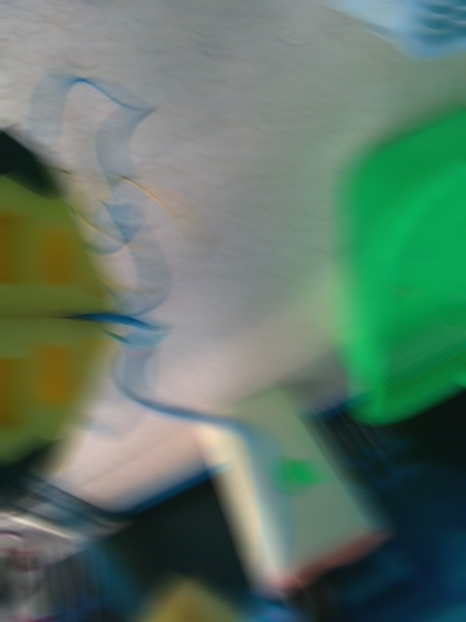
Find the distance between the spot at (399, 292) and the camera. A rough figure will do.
Approx. 463 millimetres

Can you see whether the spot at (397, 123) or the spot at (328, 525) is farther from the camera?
The spot at (328, 525)

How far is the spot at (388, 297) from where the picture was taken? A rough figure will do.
Approx. 464 millimetres

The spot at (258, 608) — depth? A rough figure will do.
Approx. 529 millimetres

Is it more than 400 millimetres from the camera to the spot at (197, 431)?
Yep

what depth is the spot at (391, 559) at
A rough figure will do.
Approx. 539 millimetres

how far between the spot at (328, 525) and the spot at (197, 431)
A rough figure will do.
Approx. 206 millimetres

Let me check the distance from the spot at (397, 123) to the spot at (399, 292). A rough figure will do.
Approx. 220 millimetres

